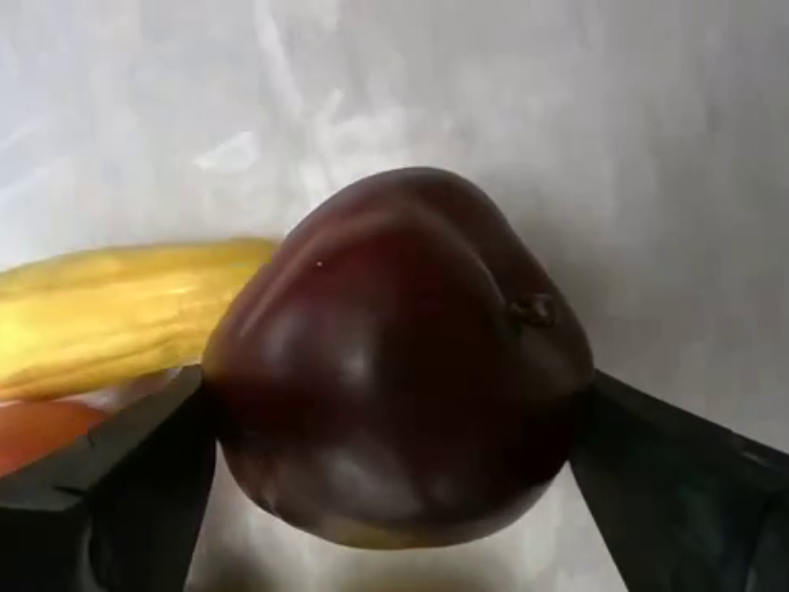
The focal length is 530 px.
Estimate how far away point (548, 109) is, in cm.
13.1
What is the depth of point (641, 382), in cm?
12.7
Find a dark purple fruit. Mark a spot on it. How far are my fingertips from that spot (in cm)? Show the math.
Where the fingertips would meet: at (391, 393), depth ~ 11.0 cm
Dark purple fruit: at (395, 354), depth ~ 7.4 cm
Ahead = object depth - fingertip depth = 7.4 - 11.0 = -3.6 cm
Right of the fingertips ~ -0.3 cm
Down from the fingertips ~ -1.2 cm
Straight-line distance = sqrt(ahead**2 + right**2 + down**2) = sqrt((-3.6)**2 + (-0.3)**2 + (-1.2)**2) = 3.8 cm
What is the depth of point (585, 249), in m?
0.130
